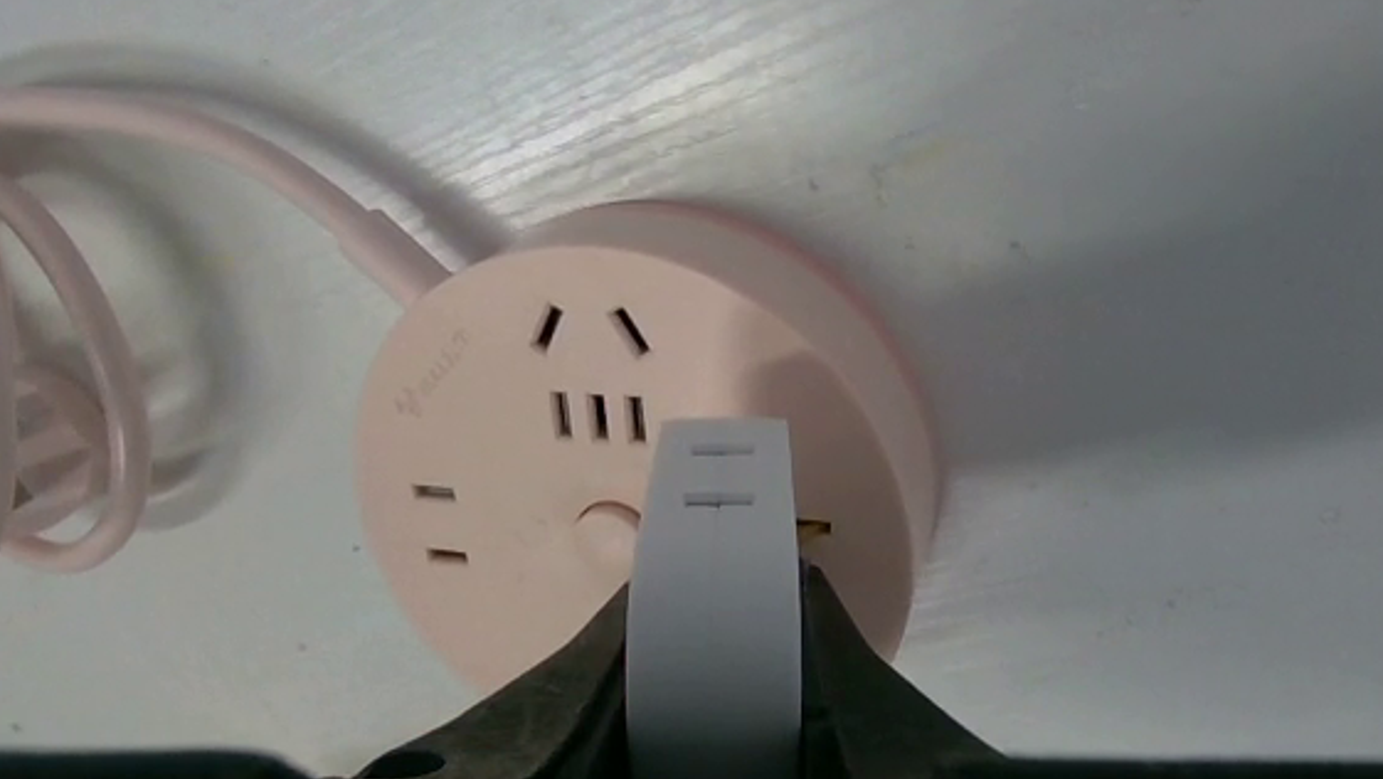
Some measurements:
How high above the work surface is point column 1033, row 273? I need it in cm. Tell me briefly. Relative to the work surface, the height of point column 1033, row 273 is 0.0 cm.
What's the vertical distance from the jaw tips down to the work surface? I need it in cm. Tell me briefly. The tool tip's height over the work surface is 3.6 cm.
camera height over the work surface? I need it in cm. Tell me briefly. The lens's height over the work surface is 15.6 cm.
